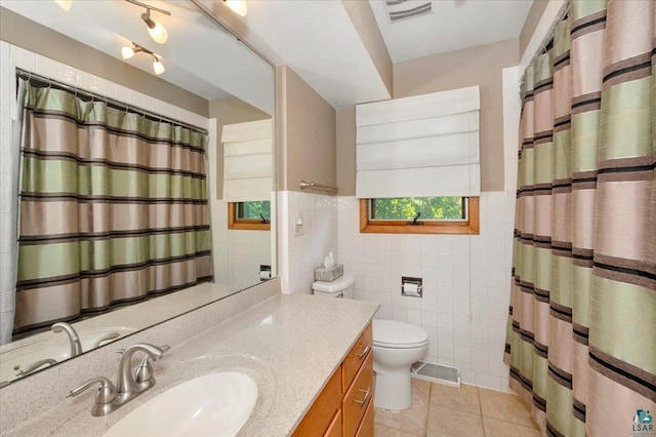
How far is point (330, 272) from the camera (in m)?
1.953
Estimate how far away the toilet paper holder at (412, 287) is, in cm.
220.2
